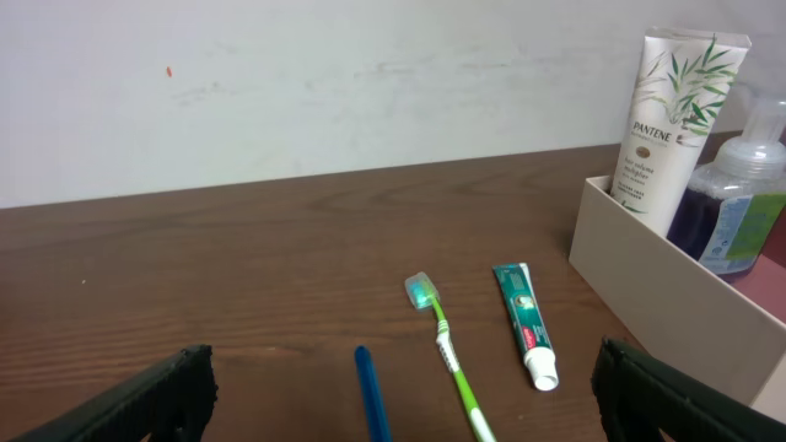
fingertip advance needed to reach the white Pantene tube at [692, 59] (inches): 8
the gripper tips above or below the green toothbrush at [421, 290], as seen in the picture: below
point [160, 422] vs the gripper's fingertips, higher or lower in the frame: lower
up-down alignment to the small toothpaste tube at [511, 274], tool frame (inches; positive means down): +5
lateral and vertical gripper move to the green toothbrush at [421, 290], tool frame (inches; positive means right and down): [+1, +6]
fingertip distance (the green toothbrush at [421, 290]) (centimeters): 27
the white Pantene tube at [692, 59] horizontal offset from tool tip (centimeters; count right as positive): +19
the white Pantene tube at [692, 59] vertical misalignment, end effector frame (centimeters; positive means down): -5
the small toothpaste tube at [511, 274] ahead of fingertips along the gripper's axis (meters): 0.24
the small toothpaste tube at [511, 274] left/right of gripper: right
